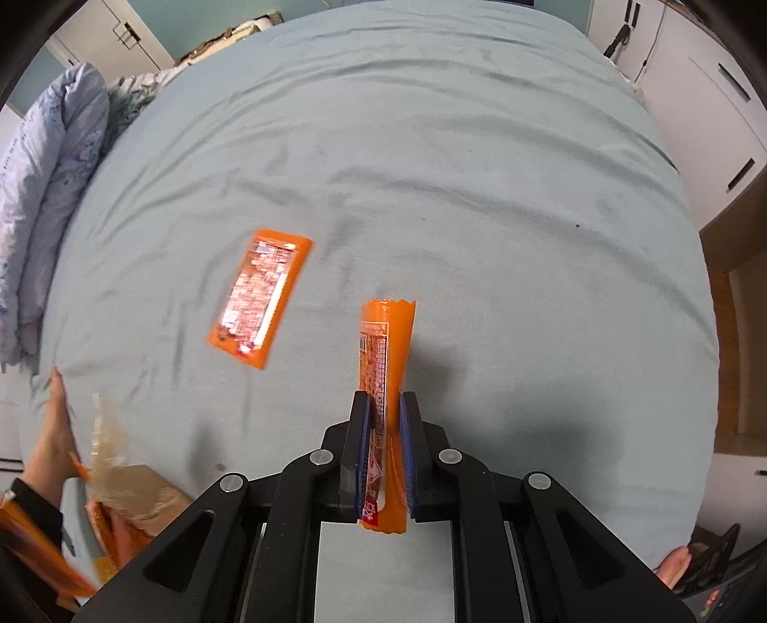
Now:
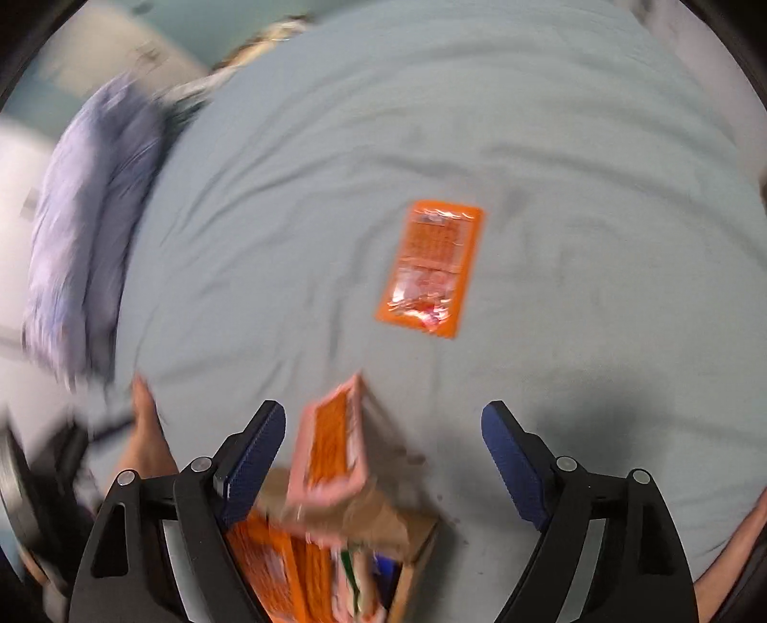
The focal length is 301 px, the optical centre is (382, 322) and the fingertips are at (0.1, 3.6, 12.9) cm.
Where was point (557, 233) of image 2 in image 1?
[378, 265]
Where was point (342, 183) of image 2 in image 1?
[209, 206]
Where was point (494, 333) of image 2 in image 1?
[296, 369]
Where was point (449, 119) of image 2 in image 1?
[315, 142]
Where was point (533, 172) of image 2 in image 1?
[373, 198]
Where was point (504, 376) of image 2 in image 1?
[301, 410]
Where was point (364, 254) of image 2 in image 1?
[209, 279]
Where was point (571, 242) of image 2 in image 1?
[391, 274]
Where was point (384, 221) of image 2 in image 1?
[229, 248]
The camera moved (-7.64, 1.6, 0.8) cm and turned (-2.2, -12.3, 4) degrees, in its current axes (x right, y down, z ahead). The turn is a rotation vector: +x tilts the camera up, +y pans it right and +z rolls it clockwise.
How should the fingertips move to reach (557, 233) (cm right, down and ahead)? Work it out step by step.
Same point in image 1: (378, 265)
Lens distortion: too large to triangulate
Estimated depth ≈ 15.8 cm
Right of the camera ≈ 10.9 cm
Down from the camera ≈ -5.6 cm
From the fingertips = (right, down, depth) - fingertips = (10.9, -5.6, 15.8) - (0.1, 3.6, 12.9) = (10.8, -9.2, 2.9) cm
Would closing now pinch that exact spot? no
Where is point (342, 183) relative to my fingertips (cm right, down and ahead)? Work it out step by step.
Same point in image 1: (209, 206)
Lens distortion: too large to triangulate
Estimated depth ≈ 23.7 cm
Right of the camera ≈ -3.4 cm
Down from the camera ≈ -12.0 cm
From the fingertips = (right, down, depth) - fingertips = (-3.4, -12.0, 23.7) - (0.1, 3.6, 12.9) = (-3.5, -15.6, 10.8) cm
Would closing now pinch that exact spot? no
